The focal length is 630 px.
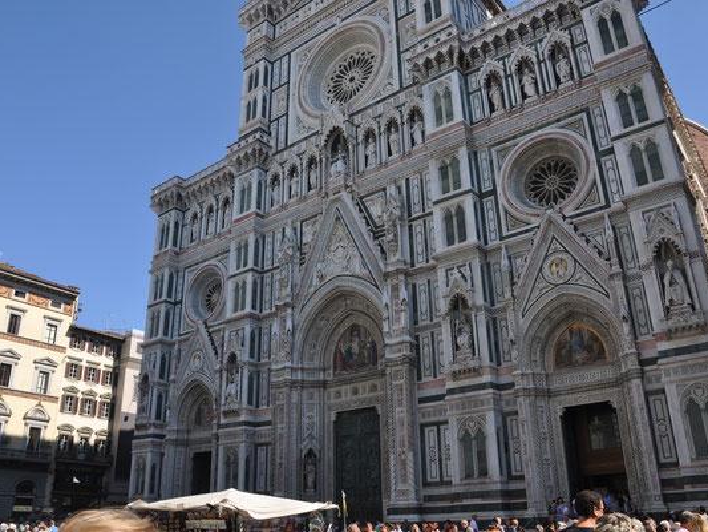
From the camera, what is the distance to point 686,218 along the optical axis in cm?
1797

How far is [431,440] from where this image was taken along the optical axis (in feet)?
68.7

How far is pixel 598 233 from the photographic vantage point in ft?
64.8

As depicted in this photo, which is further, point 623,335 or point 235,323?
point 235,323

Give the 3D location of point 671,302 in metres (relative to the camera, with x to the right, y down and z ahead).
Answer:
(8.75, 1.01, 17.44)

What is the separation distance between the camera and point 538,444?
61.6ft

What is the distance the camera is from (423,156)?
24.8 m

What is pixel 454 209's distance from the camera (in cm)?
2268

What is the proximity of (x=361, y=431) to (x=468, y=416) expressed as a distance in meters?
5.31

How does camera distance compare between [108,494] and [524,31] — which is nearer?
[524,31]

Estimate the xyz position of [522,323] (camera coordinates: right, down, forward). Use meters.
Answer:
(5.36, 1.84, 20.08)

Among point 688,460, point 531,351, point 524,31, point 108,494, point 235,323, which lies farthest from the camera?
point 108,494

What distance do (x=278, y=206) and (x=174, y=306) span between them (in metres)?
8.08

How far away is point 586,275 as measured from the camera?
19.4 metres

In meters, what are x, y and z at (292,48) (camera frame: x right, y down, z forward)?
(-3.17, -11.27, 32.70)

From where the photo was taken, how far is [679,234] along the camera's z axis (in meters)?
17.8

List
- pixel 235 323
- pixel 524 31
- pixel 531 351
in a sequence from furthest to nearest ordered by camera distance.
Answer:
pixel 235 323 → pixel 524 31 → pixel 531 351

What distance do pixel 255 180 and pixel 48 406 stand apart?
19.1m

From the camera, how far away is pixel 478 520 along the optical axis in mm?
18645

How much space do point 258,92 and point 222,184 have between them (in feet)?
16.6

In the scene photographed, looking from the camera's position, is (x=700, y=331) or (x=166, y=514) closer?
(x=700, y=331)

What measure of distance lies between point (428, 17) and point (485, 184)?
8303 millimetres

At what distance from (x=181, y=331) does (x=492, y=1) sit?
21.9 metres
